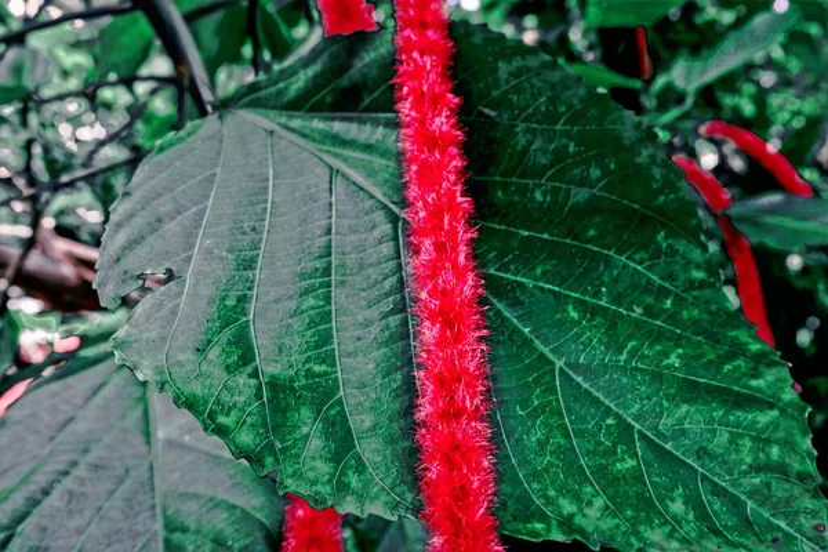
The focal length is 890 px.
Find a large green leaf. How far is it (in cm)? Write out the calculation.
Position in the image: (733, 50)
Edge pixels: (674, 84), (801, 13)
Size in pixels = √((801 - 674)² + (84 - 13)²) = 145 px
Physical size ≈ 7.4 cm
Distance = focal length · physical size / size in pixels = 890 · 7.4 / 145 = 45.4 cm
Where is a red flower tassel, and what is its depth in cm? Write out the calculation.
Position in the image: (733, 247)
Edge pixels: (686, 156), (774, 347)
Size in pixels = √((774 - 686)² + (347 - 156)²) = 210 px
Physical size ≈ 9.1 cm
Distance = focal length · physical size / size in pixels = 890 · 9.1 / 210 = 38.6 cm
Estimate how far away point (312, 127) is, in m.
0.331
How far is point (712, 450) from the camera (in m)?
0.265
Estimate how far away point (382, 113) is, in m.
0.325
